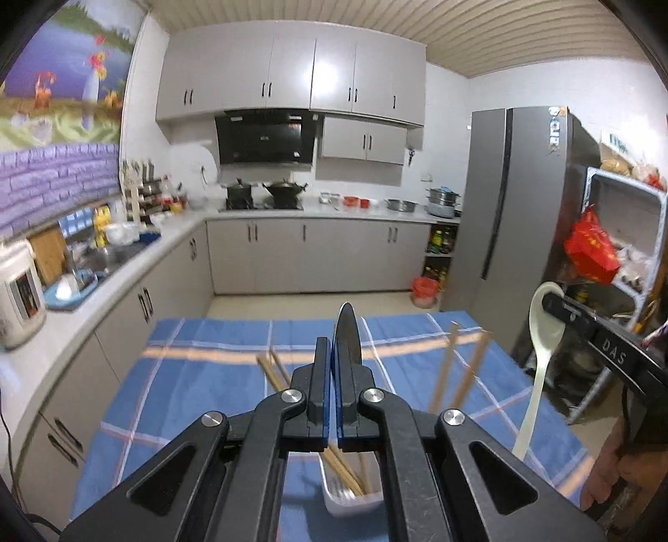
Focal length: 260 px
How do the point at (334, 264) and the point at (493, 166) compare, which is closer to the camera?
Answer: The point at (493, 166).
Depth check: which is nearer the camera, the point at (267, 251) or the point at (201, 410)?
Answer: The point at (201, 410).
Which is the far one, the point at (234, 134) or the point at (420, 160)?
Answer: The point at (420, 160).
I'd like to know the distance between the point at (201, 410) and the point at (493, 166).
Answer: 1.95m.
